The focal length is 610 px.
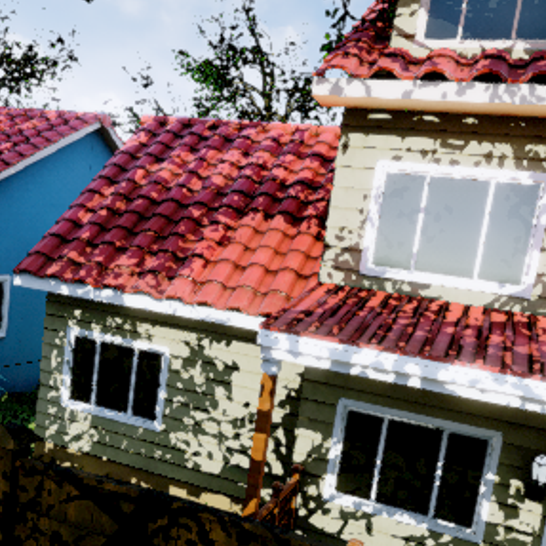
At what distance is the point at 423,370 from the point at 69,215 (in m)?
7.50

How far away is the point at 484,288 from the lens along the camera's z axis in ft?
23.7

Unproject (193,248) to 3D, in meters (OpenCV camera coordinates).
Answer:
(-1.30, -0.35, 9.84)

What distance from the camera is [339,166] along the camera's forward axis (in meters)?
7.85

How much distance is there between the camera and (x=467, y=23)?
24.4 ft

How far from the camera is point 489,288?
7.20 metres

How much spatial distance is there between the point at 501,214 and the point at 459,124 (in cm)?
115

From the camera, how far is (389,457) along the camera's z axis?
7.59 meters

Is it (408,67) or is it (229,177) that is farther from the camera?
(229,177)

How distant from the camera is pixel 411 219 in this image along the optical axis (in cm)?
758

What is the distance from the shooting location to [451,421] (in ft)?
23.9

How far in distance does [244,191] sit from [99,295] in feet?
10.0

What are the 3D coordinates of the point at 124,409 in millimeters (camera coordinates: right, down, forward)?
(-2499, 2323, 9944)

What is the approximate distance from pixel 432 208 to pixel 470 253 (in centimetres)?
71

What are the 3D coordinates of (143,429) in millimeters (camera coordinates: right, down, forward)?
(-2145, 2598, 9759)

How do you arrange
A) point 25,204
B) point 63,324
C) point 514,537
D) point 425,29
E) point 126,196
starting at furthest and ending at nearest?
point 25,204 > point 126,196 > point 63,324 > point 425,29 > point 514,537

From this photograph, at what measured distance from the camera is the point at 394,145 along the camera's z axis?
761cm

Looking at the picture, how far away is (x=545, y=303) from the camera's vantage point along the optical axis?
701cm

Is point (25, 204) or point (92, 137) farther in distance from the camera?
point (92, 137)

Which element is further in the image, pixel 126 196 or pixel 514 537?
pixel 126 196

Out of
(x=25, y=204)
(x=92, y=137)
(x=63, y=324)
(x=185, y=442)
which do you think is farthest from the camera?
(x=92, y=137)

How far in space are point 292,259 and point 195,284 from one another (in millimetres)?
1509

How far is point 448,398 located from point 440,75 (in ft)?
12.5
